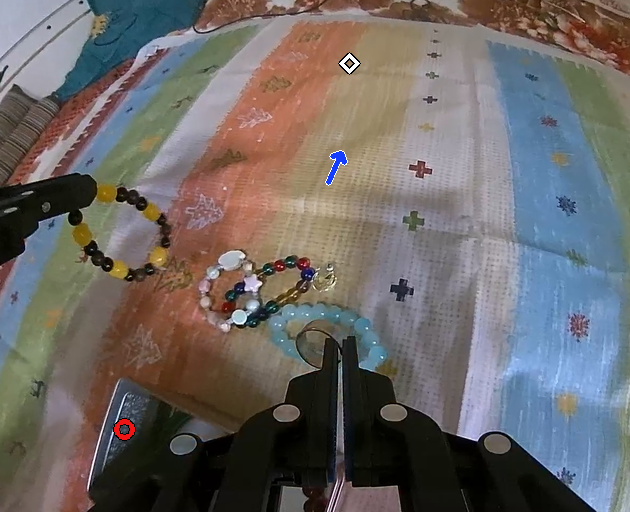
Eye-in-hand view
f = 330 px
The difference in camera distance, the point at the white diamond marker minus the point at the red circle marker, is 21.8 cm.
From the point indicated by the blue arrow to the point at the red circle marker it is 28.6 cm.
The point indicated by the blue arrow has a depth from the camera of 29.7 cm.
